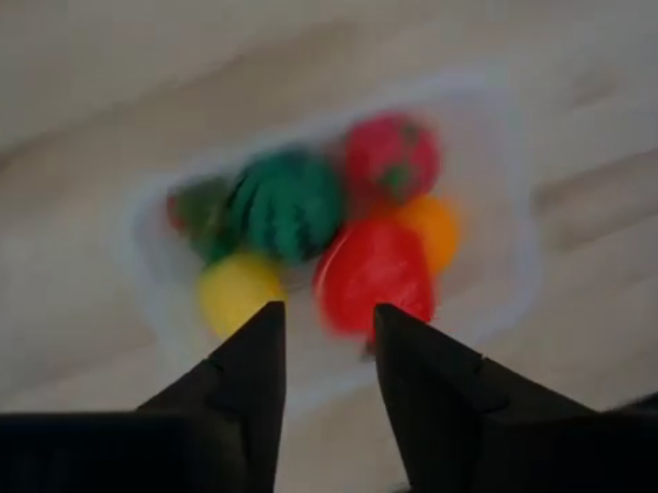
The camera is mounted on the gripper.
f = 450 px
The point at (509, 175) sits 294 mm from the camera.
Along the camera's viewing axis, the point at (653, 108) is 305 mm out.
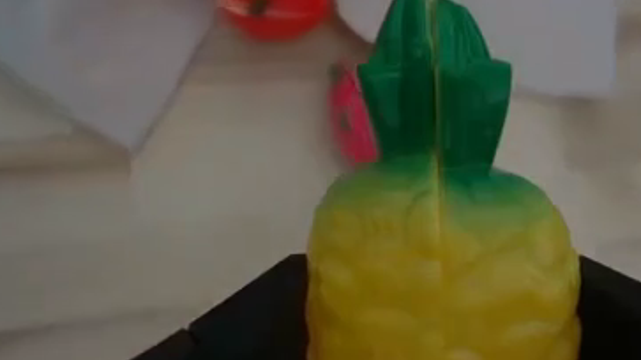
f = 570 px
The point at (640, 52) sits 335 mm from the camera.
Along the camera's viewing axis, the point at (350, 346) is 86 mm out.
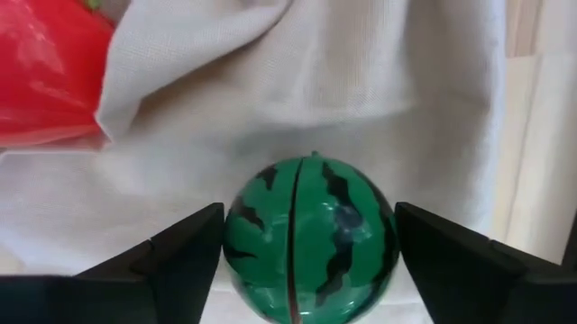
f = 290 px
The point at (361, 285) sits 83 mm from the camera.
Along the camera's viewing axis, the point at (58, 18) is 77 mm out.
